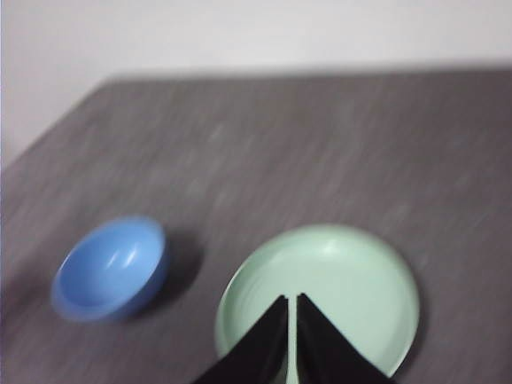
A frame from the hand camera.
left or right of the jaws: the green plate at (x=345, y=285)
A) right B) left
Answer: A
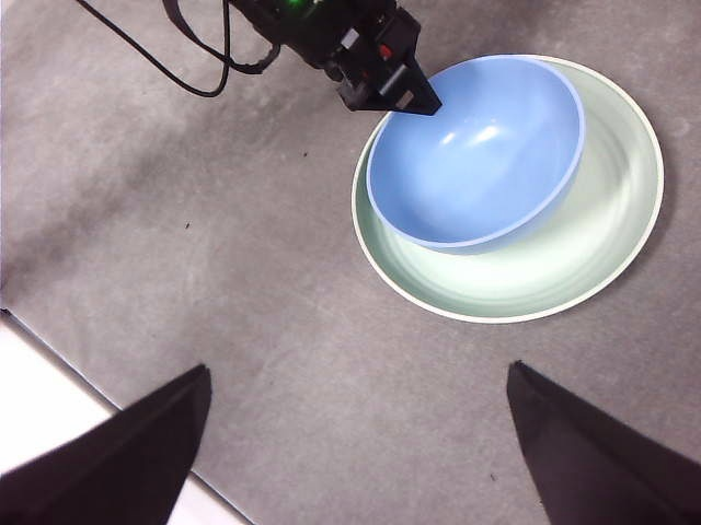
left or right of the jaws: the bowl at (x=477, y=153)
A) left B) right
Answer: B
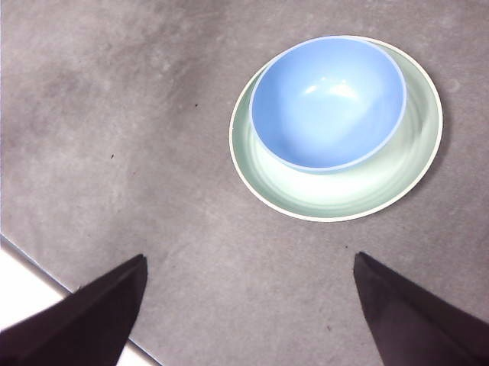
left or right of the jaws: the plate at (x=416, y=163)
A) left B) right
Answer: B
